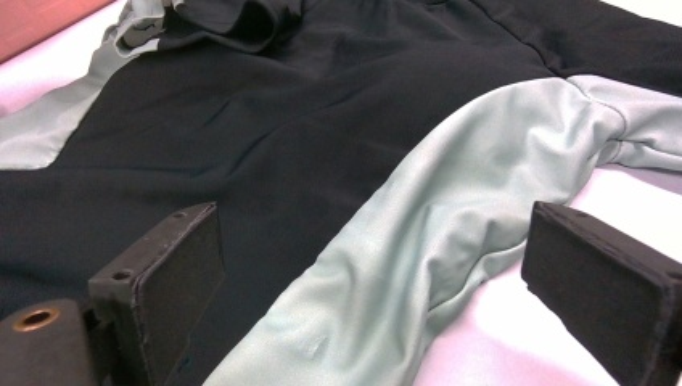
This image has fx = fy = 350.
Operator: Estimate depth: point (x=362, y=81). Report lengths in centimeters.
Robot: Roughly 18 centimeters from the viewpoint.
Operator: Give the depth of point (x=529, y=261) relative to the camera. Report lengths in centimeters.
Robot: That's 9 centimeters.
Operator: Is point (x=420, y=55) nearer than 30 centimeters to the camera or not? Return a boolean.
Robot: True
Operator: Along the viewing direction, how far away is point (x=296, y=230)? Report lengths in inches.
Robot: Its depth is about 6 inches.
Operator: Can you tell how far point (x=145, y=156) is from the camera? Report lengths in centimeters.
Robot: It's 19 centimeters away.
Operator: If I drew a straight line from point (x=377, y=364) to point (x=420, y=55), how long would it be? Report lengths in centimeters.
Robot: Somewhere around 14 centimeters.
